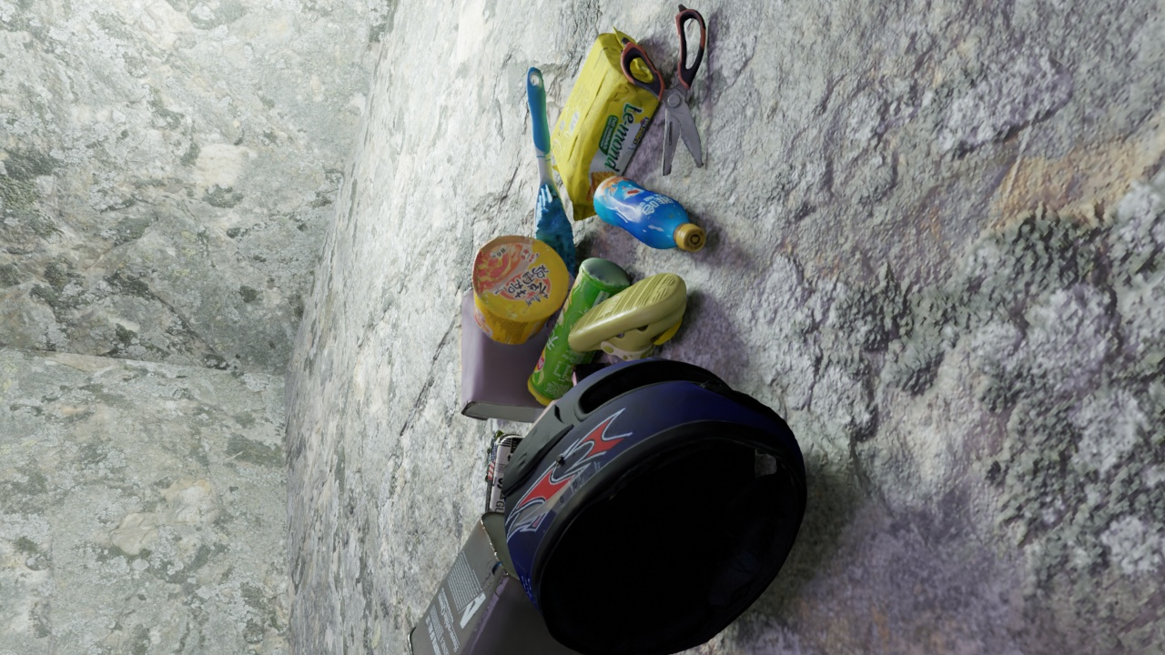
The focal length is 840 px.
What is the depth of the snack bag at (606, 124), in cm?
119.4
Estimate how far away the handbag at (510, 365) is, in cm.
127.5
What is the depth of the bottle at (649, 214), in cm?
103.1
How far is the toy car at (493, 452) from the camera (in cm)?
139.0
